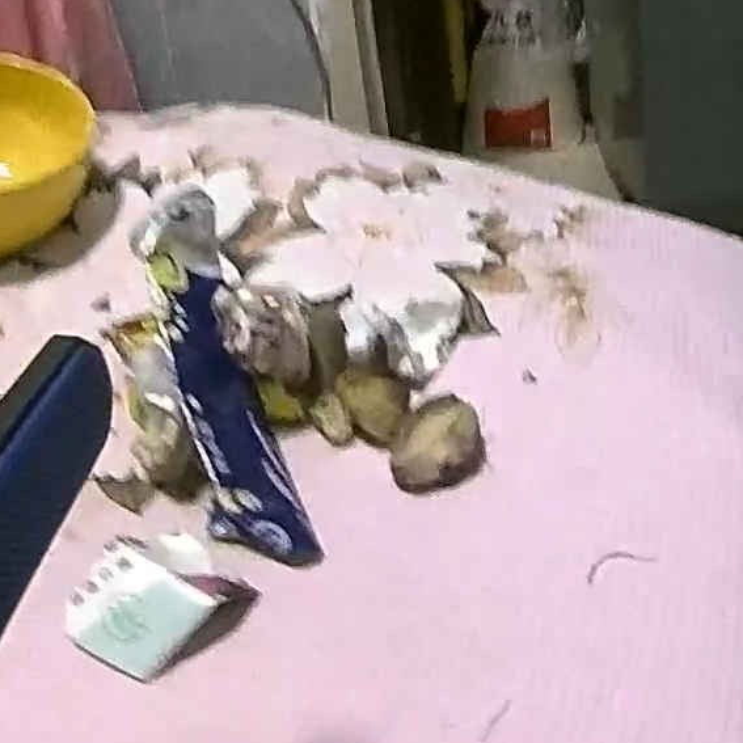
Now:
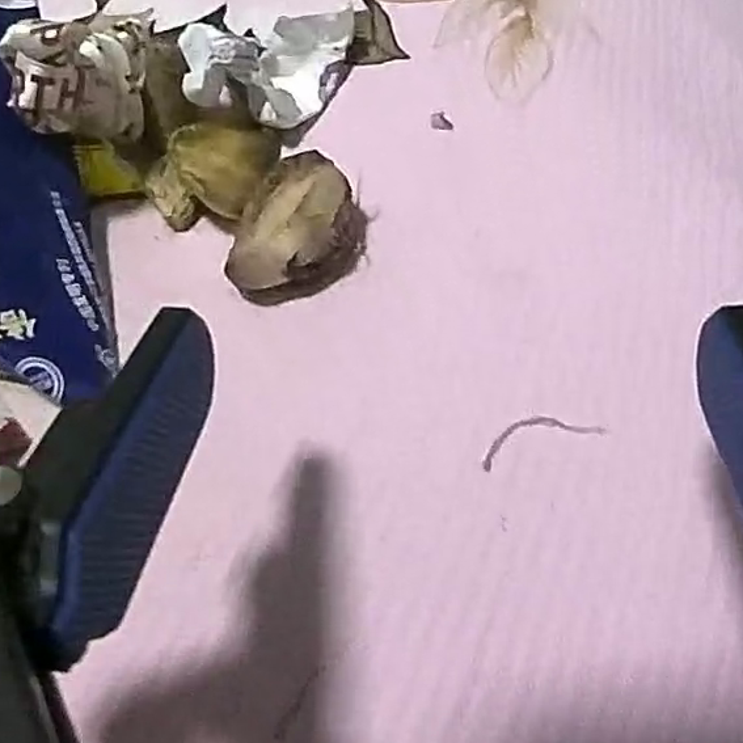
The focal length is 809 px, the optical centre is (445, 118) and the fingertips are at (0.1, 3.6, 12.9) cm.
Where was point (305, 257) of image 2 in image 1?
[454, 461]
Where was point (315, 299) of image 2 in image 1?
[457, 489]
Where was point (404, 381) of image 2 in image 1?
[527, 536]
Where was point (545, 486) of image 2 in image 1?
[628, 592]
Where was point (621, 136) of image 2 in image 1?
[653, 387]
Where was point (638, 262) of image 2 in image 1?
[672, 465]
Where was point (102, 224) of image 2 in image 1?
[278, 440]
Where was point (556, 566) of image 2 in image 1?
[640, 637]
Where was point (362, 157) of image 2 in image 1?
[479, 400]
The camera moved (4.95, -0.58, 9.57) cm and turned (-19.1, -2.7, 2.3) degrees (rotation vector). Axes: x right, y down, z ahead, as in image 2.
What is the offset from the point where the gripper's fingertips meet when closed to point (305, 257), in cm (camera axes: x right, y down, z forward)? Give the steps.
Same point in image 1: (454, 461)
Lens distortion: noticeable, but triangulation still works here
With the camera's turn undone = (454, 461) rotated by (19.1, 2.7, -2.3) degrees = (498, 172)
Parallax in x = 498 - 305 = 193 px
Pixels from centre = 498 - 445 = 53 px
Depth = (focal length * move right - pixels from centre * move ahead) / parallax = (809 * 4.95 - 53 * 9.57) / 193 = (4004.55 - 507.21) / 193 = 3497.34 / 193 = 18.1 cm
Right of the camera = (x - centre x) * depth / focal length = (305 - 445) * 18.1 / 809 = -3.1 cm
Down from the camera = (y - centre y) * depth / focal length = (257 - 118) * 18.1 / 809 = 3.1 cm
Offset = (right, down, depth) - fingertips = (-3.1, 3.1, 18.1) - (0.1, 3.6, 12.9) = (-3.2, -0.5, 5.2) cm
Between the fingers? no
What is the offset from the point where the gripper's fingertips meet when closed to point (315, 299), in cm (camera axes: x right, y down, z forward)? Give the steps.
Same point in image 1: (457, 489)
Lens distortion: noticeable, but triangulation still works here
With the camera's turn undone = (457, 489) rotated by (19.1, 2.7, -2.3) degrees = (501, 195)
Parallax in x = 501 - 315 = 186 px
Pixels from centre = 501 - 445 = 56 px
Depth = (focal length * move right - pixels from centre * move ahead) / parallax = (809 * 4.95 - 56 * 9.57) / 186 = (4004.55 - 535.92) / 186 = 3468.63 / 186 = 18.6 cm
Right of the camera ≈ -3.1 cm
Down from the camera ≈ 4.3 cm
Offset = (right, down, depth) - fingertips = (-3.1, 4.3, 18.6) - (0.1, 3.6, 12.9) = (-3.2, 0.7, 5.7) cm
Between the fingers? no
